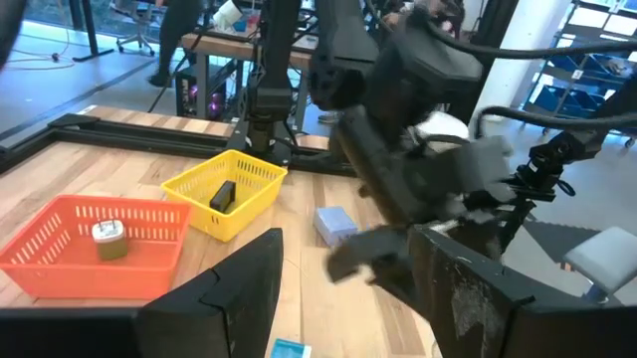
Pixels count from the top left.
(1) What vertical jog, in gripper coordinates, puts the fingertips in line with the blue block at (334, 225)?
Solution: Down by 15.8cm.
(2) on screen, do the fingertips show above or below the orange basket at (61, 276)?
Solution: Above.
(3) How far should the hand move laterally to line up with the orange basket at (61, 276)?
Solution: Left by 25.2cm.
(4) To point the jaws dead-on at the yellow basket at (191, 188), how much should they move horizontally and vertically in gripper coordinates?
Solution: Left by 19.9cm / down by 11.3cm.
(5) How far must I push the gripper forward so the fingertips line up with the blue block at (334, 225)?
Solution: 31.3cm.
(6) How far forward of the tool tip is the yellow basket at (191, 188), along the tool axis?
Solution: 34.0cm.
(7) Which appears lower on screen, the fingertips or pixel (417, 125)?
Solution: The fingertips.
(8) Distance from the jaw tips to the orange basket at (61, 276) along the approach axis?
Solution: 15.1cm.
